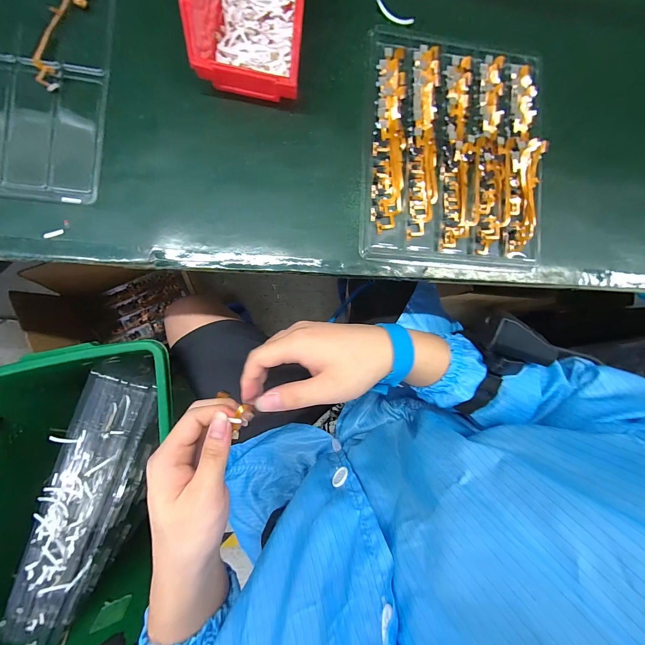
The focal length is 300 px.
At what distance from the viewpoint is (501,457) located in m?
0.201

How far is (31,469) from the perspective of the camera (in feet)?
1.781

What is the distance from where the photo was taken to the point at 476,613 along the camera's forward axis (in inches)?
5.66

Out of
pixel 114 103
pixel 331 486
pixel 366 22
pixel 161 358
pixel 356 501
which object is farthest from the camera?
pixel 161 358

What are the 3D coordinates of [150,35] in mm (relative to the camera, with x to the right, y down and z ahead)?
(-190, -317, 326)

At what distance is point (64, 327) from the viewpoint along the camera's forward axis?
31.80 inches

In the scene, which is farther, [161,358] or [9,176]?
[161,358]

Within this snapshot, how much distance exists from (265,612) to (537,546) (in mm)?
184

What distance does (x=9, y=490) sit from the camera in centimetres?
50.7

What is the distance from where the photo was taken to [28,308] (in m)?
0.718

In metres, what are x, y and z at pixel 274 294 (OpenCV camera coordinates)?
(-0.168, -0.101, 1.054)

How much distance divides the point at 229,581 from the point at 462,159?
1.649 feet

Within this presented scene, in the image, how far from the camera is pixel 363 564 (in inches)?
7.80

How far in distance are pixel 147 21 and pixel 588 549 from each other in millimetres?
578

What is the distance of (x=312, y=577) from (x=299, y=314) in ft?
2.844

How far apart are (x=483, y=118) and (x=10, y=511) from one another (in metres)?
0.932

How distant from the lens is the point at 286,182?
340 mm

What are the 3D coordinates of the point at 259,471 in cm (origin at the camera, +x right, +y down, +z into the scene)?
(-8.5, 20.1, 40.6)

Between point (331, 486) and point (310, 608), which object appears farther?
point (331, 486)

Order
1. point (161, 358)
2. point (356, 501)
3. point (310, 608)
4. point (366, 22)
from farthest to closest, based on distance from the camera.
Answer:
point (161, 358) > point (366, 22) > point (356, 501) > point (310, 608)

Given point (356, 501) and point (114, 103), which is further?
point (114, 103)

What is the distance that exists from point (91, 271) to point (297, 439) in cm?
80.1

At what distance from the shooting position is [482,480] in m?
0.192
